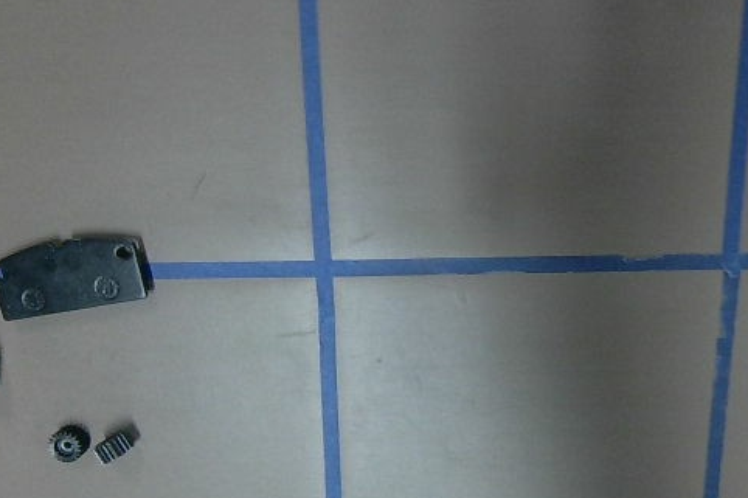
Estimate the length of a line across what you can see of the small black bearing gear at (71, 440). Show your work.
Physical span ≈ 2.5 cm
Endpoints: (55, 457), (84, 428)
Span in the image = sqrt((84 - 55)^2 + (457 - 428)^2) = 41 px
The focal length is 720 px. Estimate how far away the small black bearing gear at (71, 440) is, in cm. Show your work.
Depth = focal length * physical span / span in the image = 720 * 2.5 / 41 = 43.9 cm
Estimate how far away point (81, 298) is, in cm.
42.6
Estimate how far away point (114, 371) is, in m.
0.448
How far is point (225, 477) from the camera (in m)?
0.464
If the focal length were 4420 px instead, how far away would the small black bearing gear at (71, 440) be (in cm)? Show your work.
Depth = focal length * physical span / span in the image = 4420 * 2.5 / 41 = 269.5 cm
